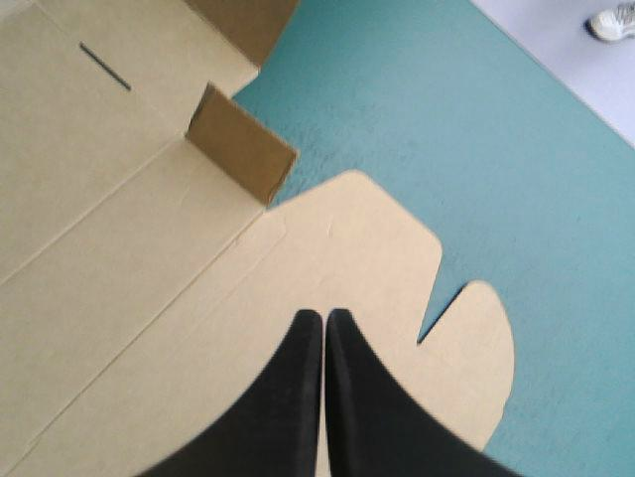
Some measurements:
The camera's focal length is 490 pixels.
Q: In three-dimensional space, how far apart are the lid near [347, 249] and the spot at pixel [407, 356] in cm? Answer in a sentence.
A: It comes to 10.7 cm.
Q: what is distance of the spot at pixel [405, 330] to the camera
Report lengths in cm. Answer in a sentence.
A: The camera is 44.1 cm from the spot at pixel [405, 330].
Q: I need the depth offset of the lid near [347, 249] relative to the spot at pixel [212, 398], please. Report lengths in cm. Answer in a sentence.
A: The gap is 6.5 cm.
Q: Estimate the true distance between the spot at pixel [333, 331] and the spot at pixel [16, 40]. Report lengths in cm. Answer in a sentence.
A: It comes to 44.0 cm.
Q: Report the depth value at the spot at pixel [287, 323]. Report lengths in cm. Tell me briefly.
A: Roughly 41.4 cm from the viewpoint.
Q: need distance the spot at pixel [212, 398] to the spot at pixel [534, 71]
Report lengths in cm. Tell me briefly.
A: Close to 49.2 cm.
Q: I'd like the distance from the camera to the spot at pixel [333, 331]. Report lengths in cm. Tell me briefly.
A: Roughly 10.5 cm.
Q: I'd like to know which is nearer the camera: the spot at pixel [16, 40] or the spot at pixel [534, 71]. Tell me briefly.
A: The spot at pixel [16, 40], I think.
